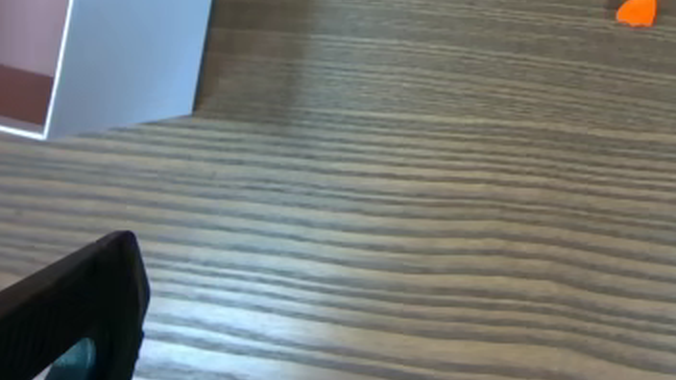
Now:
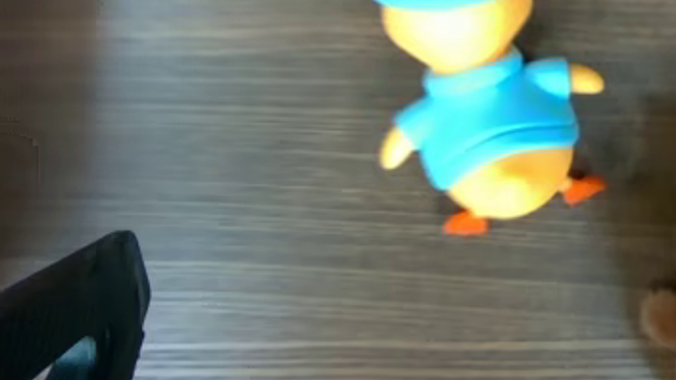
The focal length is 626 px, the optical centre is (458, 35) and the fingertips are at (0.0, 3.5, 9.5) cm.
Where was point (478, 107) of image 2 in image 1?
out of view
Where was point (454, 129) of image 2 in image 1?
out of view
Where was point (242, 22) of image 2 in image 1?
out of view
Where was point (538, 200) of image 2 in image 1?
out of view
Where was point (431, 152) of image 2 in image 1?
out of view
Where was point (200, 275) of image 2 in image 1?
[398, 52]
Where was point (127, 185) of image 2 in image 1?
out of view
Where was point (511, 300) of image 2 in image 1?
[672, 95]
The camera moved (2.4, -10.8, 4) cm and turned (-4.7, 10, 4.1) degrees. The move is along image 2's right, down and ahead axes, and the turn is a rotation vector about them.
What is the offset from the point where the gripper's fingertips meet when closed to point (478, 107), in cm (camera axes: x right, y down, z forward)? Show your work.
In image 1: out of view, so can't triangulate
Depth by eye ≈ 20.0 cm
Right of the camera = (x - centre x) * depth / focal length = (478 - 458) * 20.0 / 626 = 0.6 cm
Down from the camera = (y - centre y) * depth / focal length = (107 - 35) * 20.0 / 626 = 2.3 cm
Offset = (right, down, depth) - fingertips = (0.6, 2.3, 20.0) - (0.0, 3.5, 9.5) = (0.6, -1.2, 10.5) cm
Between the fingers? no
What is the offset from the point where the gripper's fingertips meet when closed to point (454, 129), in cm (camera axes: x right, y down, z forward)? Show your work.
In image 1: out of view, so can't triangulate
Depth by eye ≈ 20.0 cm
Right of the camera = (x - centre x) * depth / focal length = (454 - 458) * 20.0 / 626 = -0.1 cm
Down from the camera = (y - centre y) * depth / focal length = (129 - 35) * 20.0 / 626 = 3.0 cm
Offset = (right, down, depth) - fingertips = (-0.1, 3.0, 20.0) - (0.0, 3.5, 9.5) = (-0.1, -0.5, 10.5) cm
Between the fingers? no
